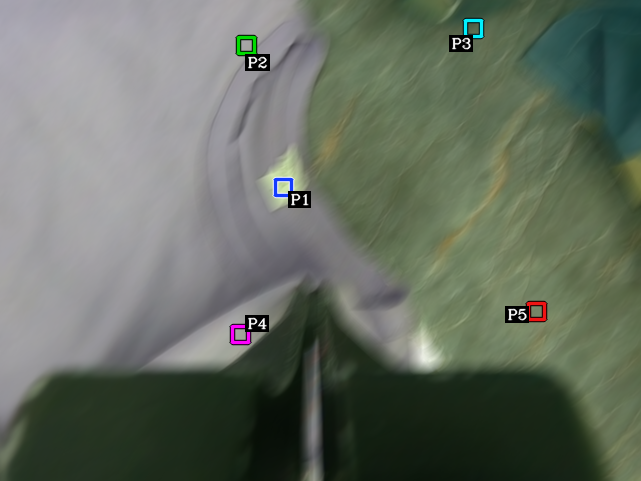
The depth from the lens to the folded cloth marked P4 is 19.4 centimeters.
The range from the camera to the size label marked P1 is 24.2 centimeters.
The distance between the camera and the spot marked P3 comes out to 25.6 centimeters.
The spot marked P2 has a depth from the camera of 25.4 centimeters.
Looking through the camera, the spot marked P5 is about 25.3 centimeters away.
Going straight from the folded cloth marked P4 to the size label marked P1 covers 9.4 centimeters.
